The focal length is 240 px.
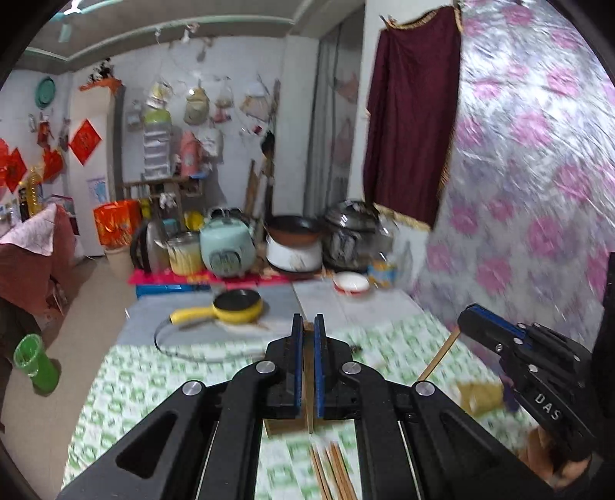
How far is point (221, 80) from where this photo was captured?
163.9 centimetres

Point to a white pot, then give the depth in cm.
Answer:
(294, 257), 88.5 cm

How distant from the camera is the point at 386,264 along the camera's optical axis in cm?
81.8

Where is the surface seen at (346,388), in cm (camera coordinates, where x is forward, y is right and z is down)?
(7.3, 1.3, 4.4)

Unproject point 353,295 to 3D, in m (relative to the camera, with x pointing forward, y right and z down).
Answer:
(0.764, 0.146, 0.109)

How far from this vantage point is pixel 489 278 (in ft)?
1.733

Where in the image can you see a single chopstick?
(309,385)

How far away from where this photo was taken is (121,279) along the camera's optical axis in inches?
58.18

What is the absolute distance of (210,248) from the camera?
0.802 meters

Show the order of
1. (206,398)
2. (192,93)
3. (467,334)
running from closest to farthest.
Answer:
(206,398)
(467,334)
(192,93)

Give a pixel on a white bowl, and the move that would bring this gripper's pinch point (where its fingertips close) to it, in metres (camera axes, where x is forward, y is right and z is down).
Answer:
(350, 283), offset (0.666, 0.143, 0.037)

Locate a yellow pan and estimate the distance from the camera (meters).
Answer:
[235, 308], 0.651 meters

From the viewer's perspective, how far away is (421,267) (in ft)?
2.600

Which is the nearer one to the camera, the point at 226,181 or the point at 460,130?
the point at 460,130

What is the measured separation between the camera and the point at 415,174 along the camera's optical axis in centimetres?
77.9

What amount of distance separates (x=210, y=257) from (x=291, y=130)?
165.6cm

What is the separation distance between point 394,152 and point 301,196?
1455 mm

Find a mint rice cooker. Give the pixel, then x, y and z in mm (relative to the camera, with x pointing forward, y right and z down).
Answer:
[227, 246], at (798, -286, -55)

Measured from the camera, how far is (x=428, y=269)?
0.761 meters

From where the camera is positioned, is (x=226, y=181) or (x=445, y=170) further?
(x=226, y=181)

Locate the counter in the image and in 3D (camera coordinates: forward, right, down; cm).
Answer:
(154, 385), at (38.3, -33.6, 26.7)

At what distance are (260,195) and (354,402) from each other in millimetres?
2358

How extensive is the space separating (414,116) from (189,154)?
1.675 metres
